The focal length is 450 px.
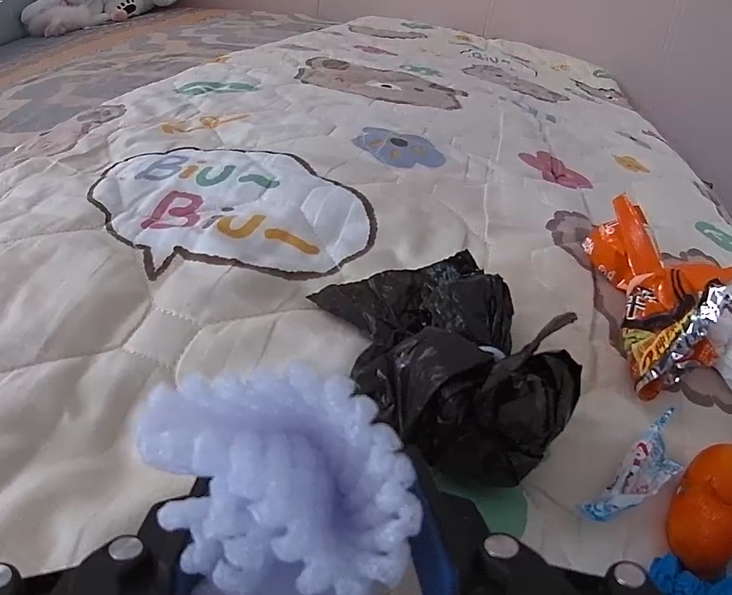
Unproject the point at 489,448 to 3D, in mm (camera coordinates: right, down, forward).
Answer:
(39, 45, 130)

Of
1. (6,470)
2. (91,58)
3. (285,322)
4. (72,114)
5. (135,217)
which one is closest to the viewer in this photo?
(6,470)

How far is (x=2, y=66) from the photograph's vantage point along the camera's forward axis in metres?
0.811

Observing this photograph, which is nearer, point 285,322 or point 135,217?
point 285,322

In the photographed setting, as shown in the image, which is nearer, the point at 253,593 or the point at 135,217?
the point at 253,593

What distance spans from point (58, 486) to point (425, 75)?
0.726 metres

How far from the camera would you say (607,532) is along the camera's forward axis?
0.135 m

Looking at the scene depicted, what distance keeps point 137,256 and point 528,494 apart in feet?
0.675

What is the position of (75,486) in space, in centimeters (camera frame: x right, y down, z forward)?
(-9.2, 5.9, 11.2)

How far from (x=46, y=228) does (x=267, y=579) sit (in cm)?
23.3

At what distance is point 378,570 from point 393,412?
72 mm

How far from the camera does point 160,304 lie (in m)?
0.184

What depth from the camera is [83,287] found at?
178 mm

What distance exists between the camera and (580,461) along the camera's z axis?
0.519ft

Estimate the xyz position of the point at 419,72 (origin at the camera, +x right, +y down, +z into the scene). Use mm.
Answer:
(98, -376, 682)

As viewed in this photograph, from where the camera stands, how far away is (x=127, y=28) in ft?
3.707

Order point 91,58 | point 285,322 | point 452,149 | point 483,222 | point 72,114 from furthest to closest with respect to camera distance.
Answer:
1. point 91,58
2. point 72,114
3. point 452,149
4. point 483,222
5. point 285,322

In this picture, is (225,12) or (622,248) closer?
(622,248)

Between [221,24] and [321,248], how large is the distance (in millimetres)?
1269

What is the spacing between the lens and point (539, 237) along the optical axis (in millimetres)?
286

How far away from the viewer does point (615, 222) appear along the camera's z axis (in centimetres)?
25.2

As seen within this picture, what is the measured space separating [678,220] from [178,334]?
0.497 m

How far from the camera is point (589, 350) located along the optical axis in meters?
0.210
